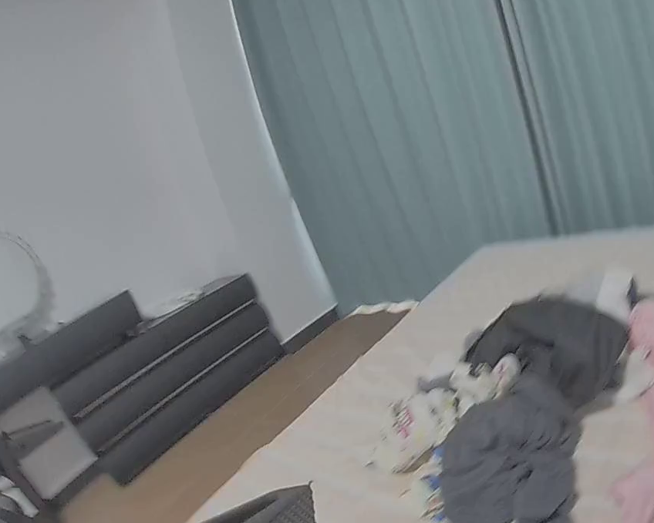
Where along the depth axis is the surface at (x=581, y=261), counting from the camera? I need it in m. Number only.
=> 1.014
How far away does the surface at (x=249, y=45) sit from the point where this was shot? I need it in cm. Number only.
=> 243.0
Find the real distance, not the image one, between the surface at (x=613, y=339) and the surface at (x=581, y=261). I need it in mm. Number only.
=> 649
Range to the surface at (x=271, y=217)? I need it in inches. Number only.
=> 99.3
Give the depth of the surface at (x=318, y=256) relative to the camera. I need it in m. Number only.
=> 2.683
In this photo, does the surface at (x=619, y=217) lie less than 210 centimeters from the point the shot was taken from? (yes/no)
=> yes
